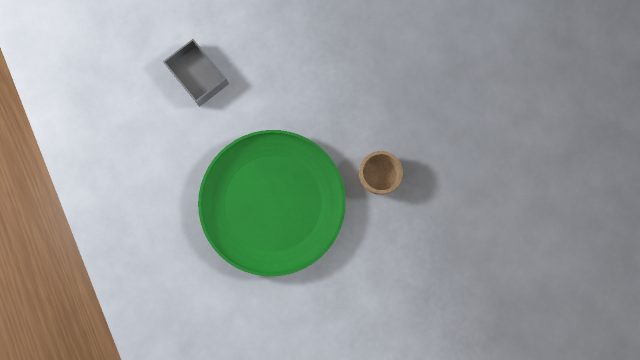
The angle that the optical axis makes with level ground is 81°.
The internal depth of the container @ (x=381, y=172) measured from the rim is 20 millimetres.
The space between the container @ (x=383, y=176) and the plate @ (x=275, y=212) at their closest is 24 millimetres.
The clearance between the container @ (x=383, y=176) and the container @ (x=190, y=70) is 219 millimetres.
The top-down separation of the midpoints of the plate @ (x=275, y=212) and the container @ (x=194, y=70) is 212 millimetres.
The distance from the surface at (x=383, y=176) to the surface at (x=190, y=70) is 310 millimetres.
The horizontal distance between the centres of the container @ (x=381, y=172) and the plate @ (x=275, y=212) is 150 millimetres.
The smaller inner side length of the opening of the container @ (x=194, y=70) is 48 millimetres.
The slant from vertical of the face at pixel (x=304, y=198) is 90°.
